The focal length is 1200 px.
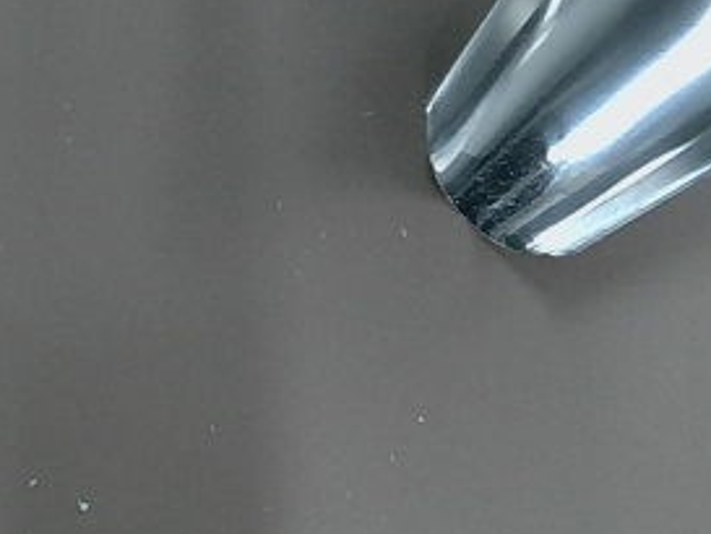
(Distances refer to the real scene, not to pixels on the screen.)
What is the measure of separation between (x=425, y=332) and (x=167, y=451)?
9.7 cm

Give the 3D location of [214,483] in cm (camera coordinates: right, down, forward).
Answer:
(-4.8, 7.4, 40.8)

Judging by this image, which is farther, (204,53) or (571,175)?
(204,53)

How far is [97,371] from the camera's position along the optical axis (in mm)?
413

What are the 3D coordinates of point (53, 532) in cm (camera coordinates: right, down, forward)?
(-10.4, 9.1, 40.7)

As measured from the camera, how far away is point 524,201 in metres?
0.401

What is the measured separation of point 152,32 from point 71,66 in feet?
0.102

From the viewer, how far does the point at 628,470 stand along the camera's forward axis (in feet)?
1.327

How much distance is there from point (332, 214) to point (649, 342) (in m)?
0.115

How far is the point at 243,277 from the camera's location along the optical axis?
1.361 feet

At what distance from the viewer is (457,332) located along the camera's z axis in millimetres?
411

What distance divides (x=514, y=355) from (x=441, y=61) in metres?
0.105

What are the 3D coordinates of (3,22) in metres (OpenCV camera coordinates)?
(-0.126, -0.088, 0.426)

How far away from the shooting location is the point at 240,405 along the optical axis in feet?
1.345

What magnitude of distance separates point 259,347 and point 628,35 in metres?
0.159

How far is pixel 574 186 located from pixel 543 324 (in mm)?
48

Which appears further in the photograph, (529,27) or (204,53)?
(204,53)

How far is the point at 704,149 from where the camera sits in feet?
1.283

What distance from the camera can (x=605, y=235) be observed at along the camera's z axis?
399 millimetres

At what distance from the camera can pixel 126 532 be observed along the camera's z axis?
40.7cm
